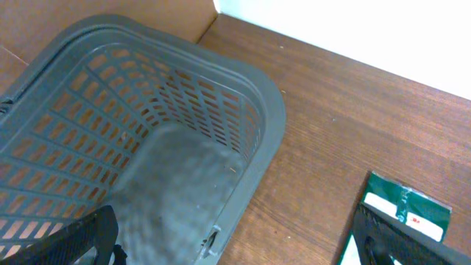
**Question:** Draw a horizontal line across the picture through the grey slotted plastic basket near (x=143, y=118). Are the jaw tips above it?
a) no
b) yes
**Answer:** a)

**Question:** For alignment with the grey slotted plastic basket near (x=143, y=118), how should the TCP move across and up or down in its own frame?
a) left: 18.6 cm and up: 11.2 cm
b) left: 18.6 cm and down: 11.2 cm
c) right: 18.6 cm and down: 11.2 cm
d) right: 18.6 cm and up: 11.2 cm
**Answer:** b)

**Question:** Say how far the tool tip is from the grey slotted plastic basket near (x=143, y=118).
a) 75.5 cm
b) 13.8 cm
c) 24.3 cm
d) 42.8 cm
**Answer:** d)

